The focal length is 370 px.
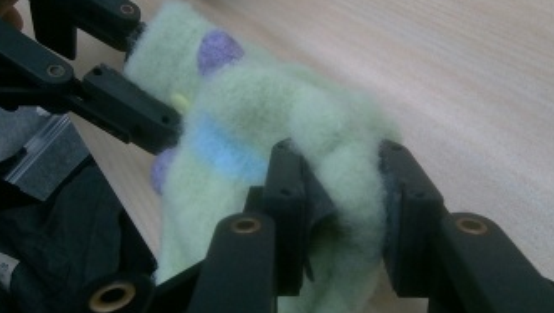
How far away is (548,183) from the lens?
106 millimetres

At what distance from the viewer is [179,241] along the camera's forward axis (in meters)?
0.092

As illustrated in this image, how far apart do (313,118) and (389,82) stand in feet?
0.232

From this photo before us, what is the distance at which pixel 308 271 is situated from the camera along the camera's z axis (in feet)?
0.262

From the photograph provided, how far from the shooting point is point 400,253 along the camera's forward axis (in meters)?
0.072

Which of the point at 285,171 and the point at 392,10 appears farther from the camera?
the point at 392,10

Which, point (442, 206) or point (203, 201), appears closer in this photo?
point (442, 206)

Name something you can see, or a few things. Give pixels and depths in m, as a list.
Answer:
- sock (282, 109): 0.088 m

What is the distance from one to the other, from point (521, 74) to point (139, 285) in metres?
0.133

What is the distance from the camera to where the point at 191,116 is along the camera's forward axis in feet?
0.323

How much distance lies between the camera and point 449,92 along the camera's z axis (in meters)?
0.130

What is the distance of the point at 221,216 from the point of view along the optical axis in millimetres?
89

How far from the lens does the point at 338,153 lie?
8.3 centimetres

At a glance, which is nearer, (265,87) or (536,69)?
(265,87)

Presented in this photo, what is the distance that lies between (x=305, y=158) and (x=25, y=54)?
0.097 metres

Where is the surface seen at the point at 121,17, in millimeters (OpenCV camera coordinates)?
(-60, -54, 142)

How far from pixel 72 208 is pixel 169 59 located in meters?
0.240

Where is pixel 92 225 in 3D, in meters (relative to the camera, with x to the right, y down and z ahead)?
(-0.134, 0.050, 0.276)
